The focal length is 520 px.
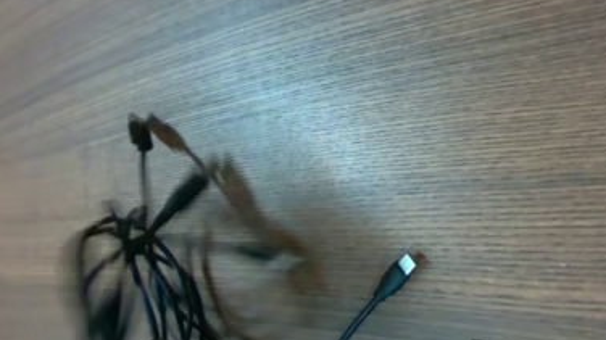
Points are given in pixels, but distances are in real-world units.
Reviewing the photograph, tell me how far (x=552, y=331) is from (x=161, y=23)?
273 millimetres

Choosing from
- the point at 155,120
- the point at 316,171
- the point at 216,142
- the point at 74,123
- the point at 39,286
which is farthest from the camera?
the point at 39,286

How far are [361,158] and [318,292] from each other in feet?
0.24

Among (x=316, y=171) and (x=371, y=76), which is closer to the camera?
(x=371, y=76)

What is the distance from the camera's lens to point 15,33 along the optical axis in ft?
1.41

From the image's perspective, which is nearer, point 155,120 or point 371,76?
point 371,76

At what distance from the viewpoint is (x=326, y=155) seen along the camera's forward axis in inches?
10.35

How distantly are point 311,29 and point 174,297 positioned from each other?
18.9 centimetres

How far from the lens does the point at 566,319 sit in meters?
0.20

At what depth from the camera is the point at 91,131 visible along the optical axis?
1.238ft

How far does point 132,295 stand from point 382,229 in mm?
200

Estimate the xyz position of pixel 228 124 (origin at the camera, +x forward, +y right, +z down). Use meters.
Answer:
(0.300, -0.042, -0.026)

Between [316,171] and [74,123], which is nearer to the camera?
[316,171]

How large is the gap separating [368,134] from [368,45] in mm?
42

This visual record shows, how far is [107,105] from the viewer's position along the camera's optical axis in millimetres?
364

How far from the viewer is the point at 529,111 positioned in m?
0.20

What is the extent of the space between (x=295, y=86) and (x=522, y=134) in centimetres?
11.6

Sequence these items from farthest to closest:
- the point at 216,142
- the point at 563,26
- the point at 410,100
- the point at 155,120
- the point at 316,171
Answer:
the point at 155,120
the point at 216,142
the point at 316,171
the point at 410,100
the point at 563,26

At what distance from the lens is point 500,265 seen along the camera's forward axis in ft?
0.71

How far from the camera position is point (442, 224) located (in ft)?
0.75

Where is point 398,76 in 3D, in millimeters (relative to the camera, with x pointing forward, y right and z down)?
(237, 44, -43)

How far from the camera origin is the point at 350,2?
0.25 metres

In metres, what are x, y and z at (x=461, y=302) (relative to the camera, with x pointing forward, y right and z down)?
(0.226, 0.070, 0.058)
